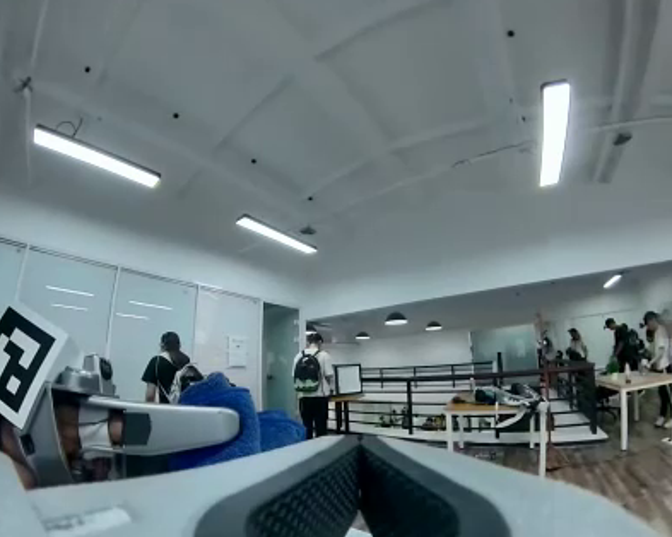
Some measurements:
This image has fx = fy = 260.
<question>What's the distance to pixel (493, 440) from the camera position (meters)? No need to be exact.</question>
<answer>About 2.5 metres</answer>
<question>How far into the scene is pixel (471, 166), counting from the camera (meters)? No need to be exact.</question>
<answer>About 3.1 metres</answer>
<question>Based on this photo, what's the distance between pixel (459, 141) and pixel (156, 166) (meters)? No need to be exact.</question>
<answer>About 3.7 metres</answer>
